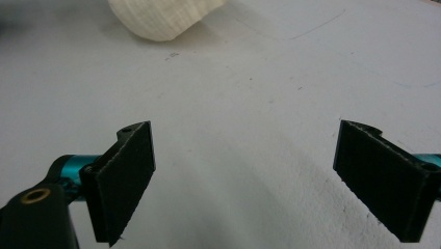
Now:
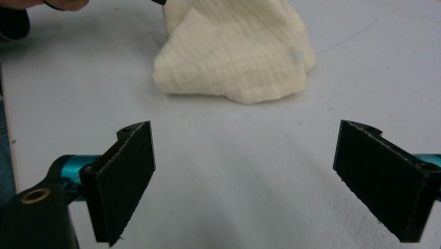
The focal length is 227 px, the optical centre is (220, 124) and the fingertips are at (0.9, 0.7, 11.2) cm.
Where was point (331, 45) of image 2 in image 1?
[302, 32]
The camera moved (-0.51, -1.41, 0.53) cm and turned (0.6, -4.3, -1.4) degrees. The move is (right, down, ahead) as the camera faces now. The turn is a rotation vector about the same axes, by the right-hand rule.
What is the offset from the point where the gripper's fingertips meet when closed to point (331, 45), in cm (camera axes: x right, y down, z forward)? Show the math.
In image 1: (302, 32)
Lens distortion: small
Corrected for the turn = (302, 32) rotated by (-0.6, 4.3, 1.4) degrees = (324, 34)
Parallax in y = 34 - 45 = -11 px
Pixels from centre = 34 - 124 = -90 px
Depth = (focal length × move down - pixels from centre × move ahead) / parallax = (227 × (-1.41) - (-90) × 0.53) / (-11) = (-320.07 - (-47.7)) / (-11) = -272.37 / (-11) = 24.8 cm
Right of the camera ≈ 12.2 cm
Down from the camera ≈ -8.7 cm
From the fingertips = (right, down, depth) - fingertips = (12.2, -8.7, 24.8) - (0.9, 0.7, 11.2) = (11.3, -9.4, 13.6) cm
Between the fingers? no
